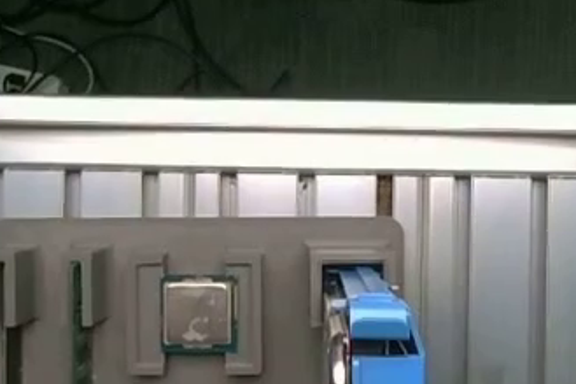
The camera depth at the processor chip is 33 cm.
For the processor chip, the width is 3 cm.
